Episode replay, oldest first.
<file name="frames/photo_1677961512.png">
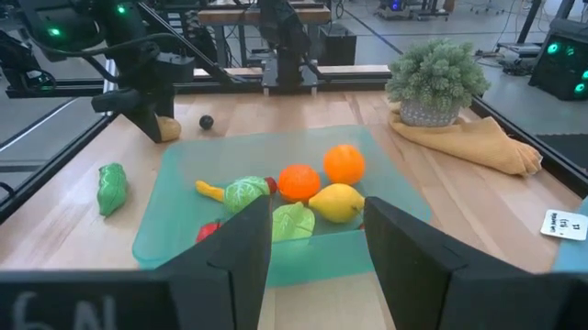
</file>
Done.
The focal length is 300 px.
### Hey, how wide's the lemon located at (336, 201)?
1.9 inches

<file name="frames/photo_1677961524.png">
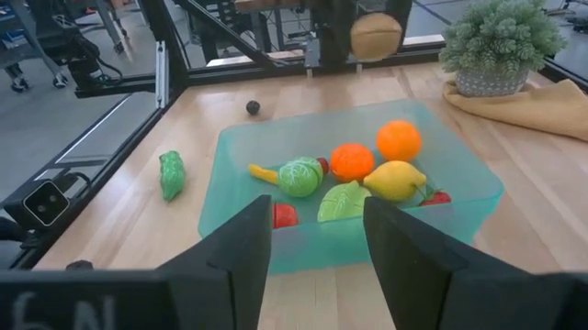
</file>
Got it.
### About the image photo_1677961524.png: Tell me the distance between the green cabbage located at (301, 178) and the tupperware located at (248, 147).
3.9 inches

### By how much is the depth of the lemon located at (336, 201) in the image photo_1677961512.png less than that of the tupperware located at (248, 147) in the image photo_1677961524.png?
2.8 inches

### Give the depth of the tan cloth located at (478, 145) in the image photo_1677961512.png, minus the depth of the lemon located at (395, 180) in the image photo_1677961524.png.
5.0 inches

